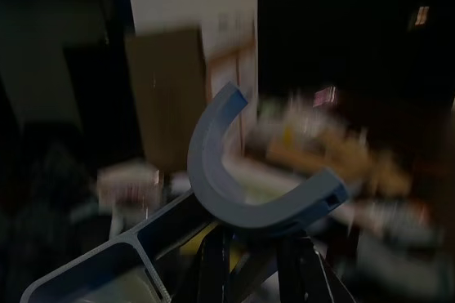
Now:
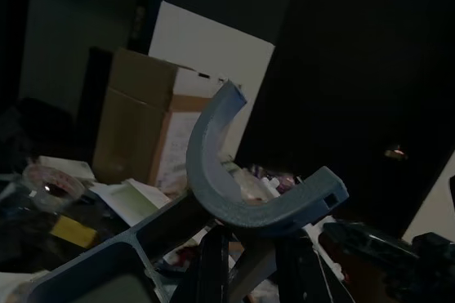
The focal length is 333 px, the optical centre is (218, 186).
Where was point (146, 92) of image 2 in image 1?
[174, 67]
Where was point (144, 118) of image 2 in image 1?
[183, 95]
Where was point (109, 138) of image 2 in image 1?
[154, 130]
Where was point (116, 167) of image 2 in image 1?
[173, 155]
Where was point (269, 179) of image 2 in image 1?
[313, 103]
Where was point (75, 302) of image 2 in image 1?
moved
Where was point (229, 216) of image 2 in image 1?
on the gripper
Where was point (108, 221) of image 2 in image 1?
hidden
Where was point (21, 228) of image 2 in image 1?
hidden
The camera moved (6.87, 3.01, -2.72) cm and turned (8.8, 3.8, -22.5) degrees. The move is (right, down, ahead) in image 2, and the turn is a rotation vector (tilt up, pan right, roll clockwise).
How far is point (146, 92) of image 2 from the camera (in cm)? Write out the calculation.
Match in image 1: (174, 67)
Lens distortion: small
Without the rotation = (174, 67) rotated by (-8.8, -3.8, 22.5) degrees = (192, 109)
Shift in x = 192 - 146 = 46 px
Pixels from centre = 192 - 218 = -26 px
Depth = (focal length * move right - pixels from centre * move ahead) / shift = (333 * 6.87 - (-26) * (-2.72)) / 46 = (2287.71 - 70.72) / 46 = 2216.99 / 46 = 48.2 cm
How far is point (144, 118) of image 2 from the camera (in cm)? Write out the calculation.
Match in image 1: (183, 95)
Lens distortion: small
Without the rotation = (183, 95) rotated by (-8.8, -3.8, 22.5) degrees = (189, 136)
Shift in x = 189 - 144 = 45 px
Pixels from centre = 189 - 218 = -29 px
Depth = (focal length * move right - pixels from centre * move ahead) / shift = (333 * 6.87 - (-29) * (-2.72)) / 45 = (2287.71 - 78.88) / 45 = 2208.83 / 45 = 49.1 cm
